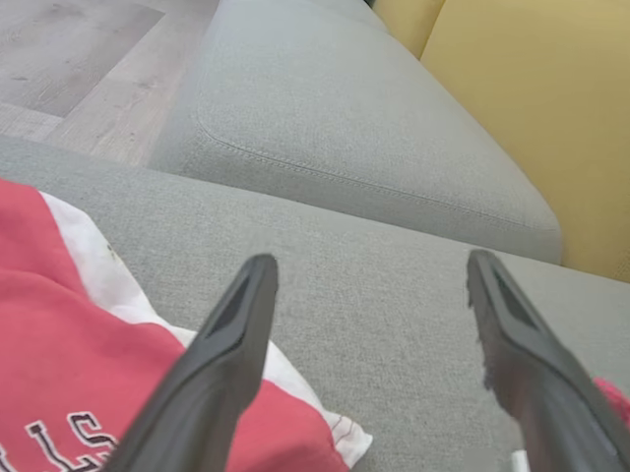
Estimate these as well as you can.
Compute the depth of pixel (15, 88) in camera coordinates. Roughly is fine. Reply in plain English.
The camera is separated from pixel (15, 88) by 1161 mm.
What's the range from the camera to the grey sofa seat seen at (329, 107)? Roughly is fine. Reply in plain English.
The depth of the grey sofa seat seen at (329, 107) is 640 mm.
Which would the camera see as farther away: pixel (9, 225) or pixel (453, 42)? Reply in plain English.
Ranking pixel (9, 225) and pixel (453, 42) by depth, the farther comes out as pixel (453, 42).
